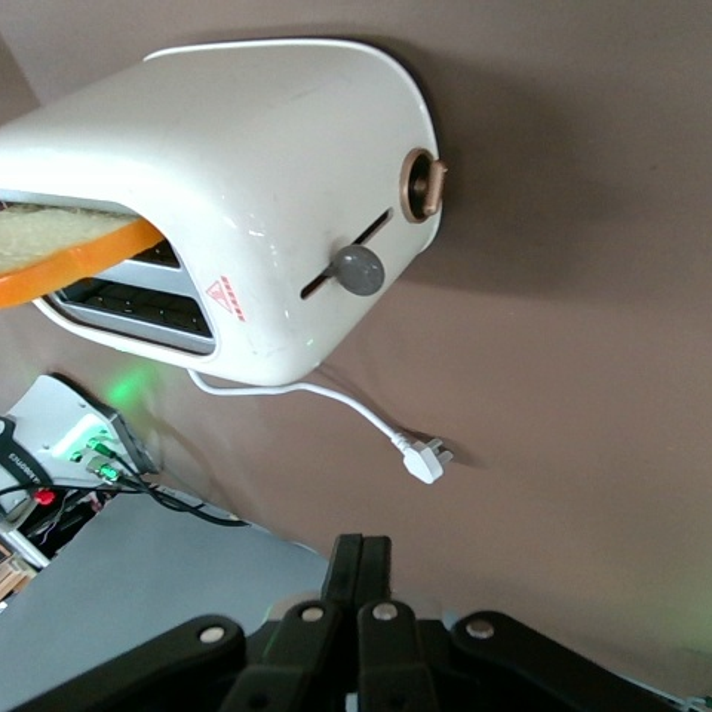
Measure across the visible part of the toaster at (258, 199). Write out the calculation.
Real span ≈ 25.9 cm
Opposite edges: (37, 306), (429, 118)
Apparent span = √((429 - 37)² + (306 - 118)²) = 435 px
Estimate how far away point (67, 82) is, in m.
0.451
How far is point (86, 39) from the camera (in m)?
0.412
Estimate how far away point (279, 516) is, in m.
0.842
